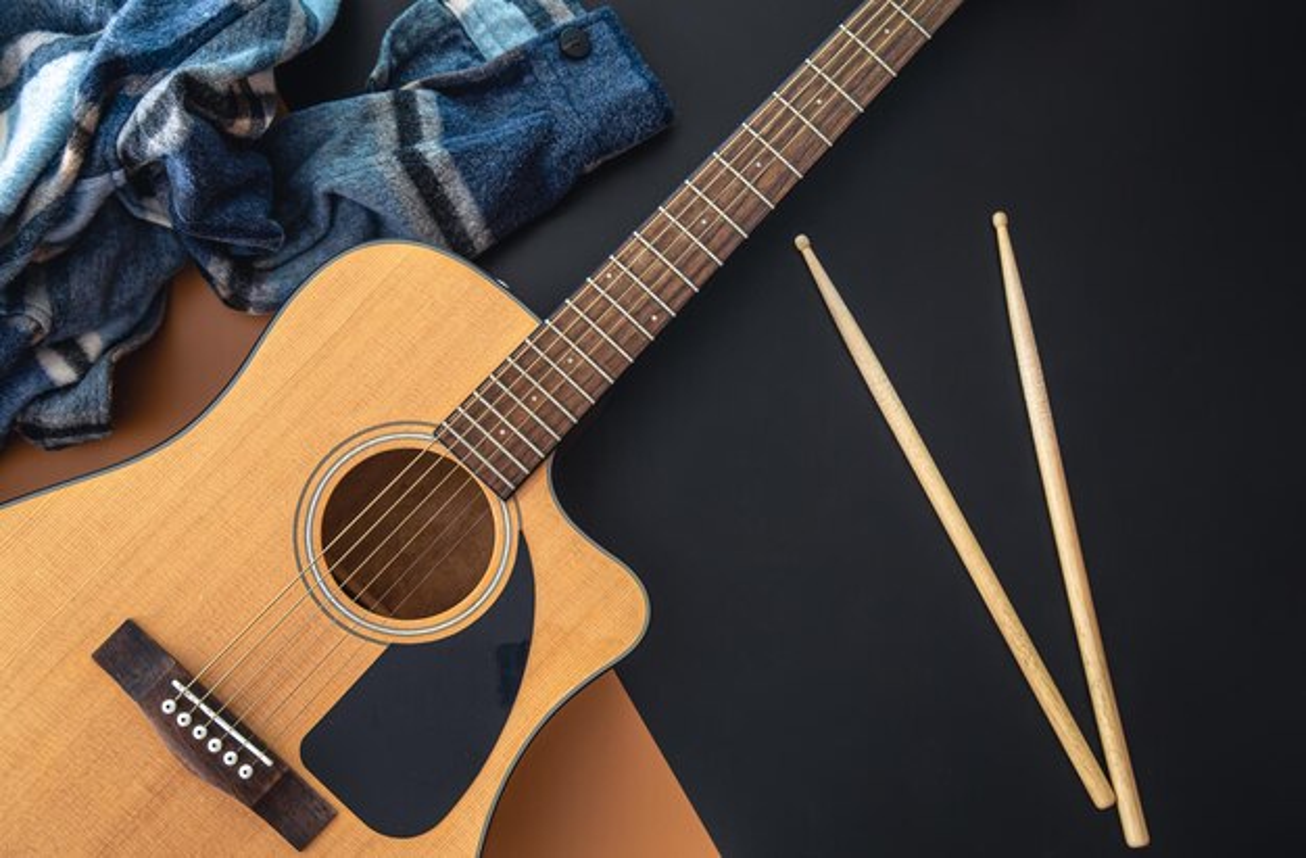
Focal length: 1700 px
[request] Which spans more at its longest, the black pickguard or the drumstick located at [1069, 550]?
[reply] the drumstick
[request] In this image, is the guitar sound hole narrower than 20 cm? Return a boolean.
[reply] true
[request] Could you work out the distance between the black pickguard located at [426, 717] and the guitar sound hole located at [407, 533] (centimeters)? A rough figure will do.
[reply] 12 cm
